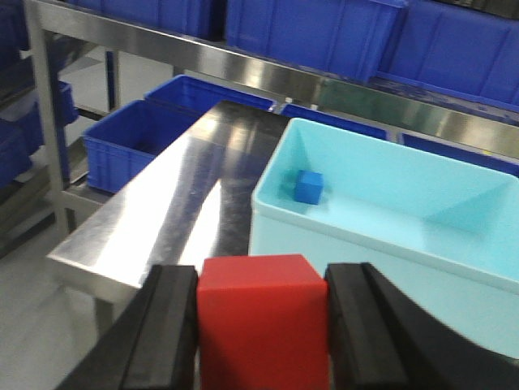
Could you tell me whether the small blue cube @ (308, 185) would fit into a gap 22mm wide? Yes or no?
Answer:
no
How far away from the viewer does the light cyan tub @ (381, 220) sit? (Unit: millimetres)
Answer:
571mm
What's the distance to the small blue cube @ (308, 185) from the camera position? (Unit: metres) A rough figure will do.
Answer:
0.55m
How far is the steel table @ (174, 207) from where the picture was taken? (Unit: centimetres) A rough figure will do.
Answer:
52cm
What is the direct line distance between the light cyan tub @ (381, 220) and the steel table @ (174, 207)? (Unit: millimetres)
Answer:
290mm
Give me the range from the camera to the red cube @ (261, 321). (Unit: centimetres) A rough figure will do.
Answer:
10cm
